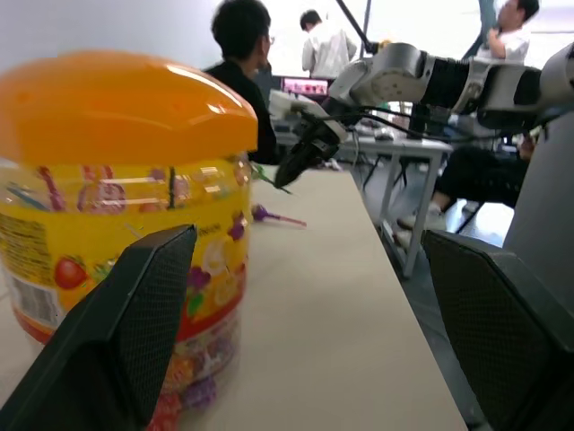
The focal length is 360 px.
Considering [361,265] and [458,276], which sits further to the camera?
[361,265]

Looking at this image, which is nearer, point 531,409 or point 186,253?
point 531,409

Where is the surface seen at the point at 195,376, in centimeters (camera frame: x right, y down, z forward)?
(-5.3, 9.5, 20.9)

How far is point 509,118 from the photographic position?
1.250ft

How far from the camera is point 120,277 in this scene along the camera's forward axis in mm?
66

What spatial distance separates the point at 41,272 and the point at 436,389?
0.876 feet

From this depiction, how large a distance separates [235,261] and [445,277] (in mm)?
129

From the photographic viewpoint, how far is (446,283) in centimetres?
8.7

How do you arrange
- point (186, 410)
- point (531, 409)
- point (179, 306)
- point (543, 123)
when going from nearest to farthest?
1. point (531, 409)
2. point (179, 306)
3. point (186, 410)
4. point (543, 123)

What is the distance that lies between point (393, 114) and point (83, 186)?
0.38m

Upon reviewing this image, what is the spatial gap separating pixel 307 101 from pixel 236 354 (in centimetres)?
31.5

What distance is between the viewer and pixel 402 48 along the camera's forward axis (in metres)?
0.40

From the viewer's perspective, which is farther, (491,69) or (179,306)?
(491,69)

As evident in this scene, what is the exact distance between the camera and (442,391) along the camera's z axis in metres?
0.26

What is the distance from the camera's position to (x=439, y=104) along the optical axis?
1.340ft

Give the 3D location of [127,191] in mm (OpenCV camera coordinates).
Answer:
(-64, -10, 144)

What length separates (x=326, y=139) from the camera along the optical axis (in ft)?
1.45

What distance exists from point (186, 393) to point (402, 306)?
0.766 feet

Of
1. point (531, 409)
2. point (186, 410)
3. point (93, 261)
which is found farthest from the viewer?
point (186, 410)

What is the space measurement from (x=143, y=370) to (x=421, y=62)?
432mm

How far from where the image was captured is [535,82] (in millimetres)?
357

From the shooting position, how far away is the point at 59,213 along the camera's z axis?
0.14m

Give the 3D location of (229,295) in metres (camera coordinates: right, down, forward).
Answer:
(-0.032, 0.045, 0.202)
